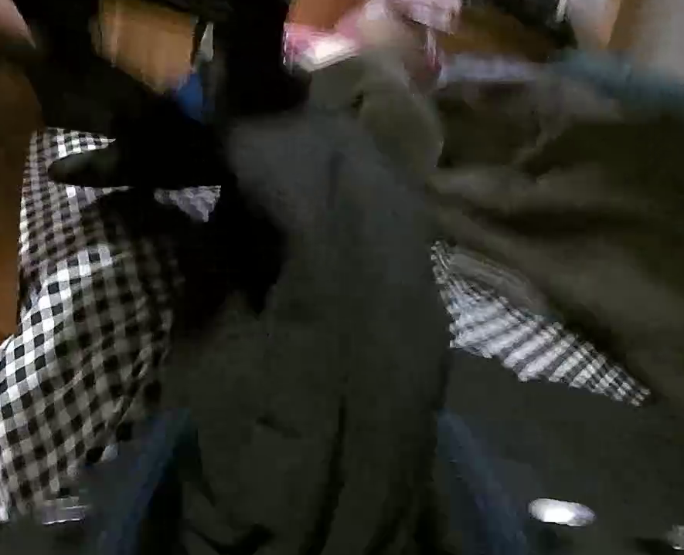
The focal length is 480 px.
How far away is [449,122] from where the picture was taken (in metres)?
0.495

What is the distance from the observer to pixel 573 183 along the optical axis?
382mm

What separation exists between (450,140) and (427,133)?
0.029 m

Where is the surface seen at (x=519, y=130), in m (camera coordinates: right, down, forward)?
(0.185, -0.153, 0.455)

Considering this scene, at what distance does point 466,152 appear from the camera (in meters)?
0.472

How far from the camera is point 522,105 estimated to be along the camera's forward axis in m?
0.460

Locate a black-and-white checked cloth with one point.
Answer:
(83, 305)

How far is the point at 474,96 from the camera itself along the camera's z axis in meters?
0.495

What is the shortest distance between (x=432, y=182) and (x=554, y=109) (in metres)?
0.152

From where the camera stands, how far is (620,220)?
0.354 m

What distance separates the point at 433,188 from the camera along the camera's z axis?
0.452 meters

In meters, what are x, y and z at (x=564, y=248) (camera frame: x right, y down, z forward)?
(0.189, -0.026, 0.374)

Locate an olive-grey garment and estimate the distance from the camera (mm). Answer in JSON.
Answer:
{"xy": [624, 204], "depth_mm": 354}

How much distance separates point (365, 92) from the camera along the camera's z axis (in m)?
0.483
